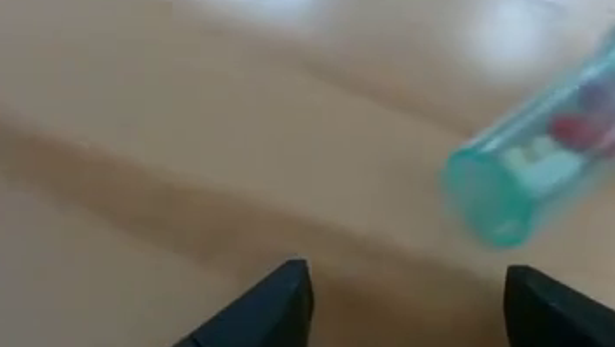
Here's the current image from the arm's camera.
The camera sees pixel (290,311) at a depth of 0.087 m.
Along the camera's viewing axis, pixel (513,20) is 0.135 m out.
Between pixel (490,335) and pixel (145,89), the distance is 0.086 m.
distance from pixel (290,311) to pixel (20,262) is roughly 0.053 m
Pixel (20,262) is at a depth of 0.106 m.
